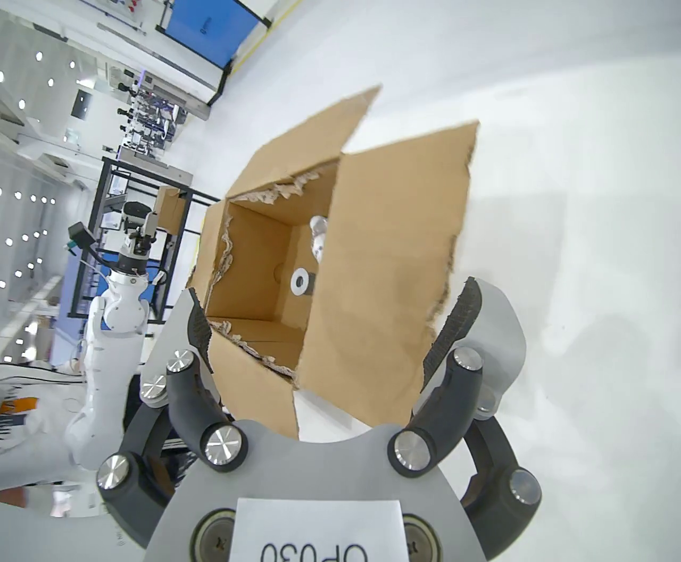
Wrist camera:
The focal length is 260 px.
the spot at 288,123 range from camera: 206.8 centimetres.
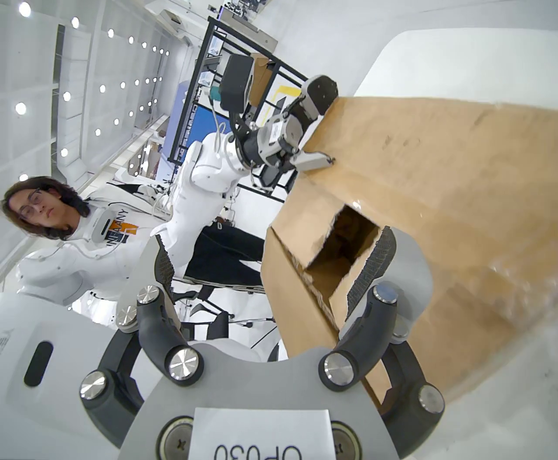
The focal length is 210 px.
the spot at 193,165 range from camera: 42.5 centimetres.
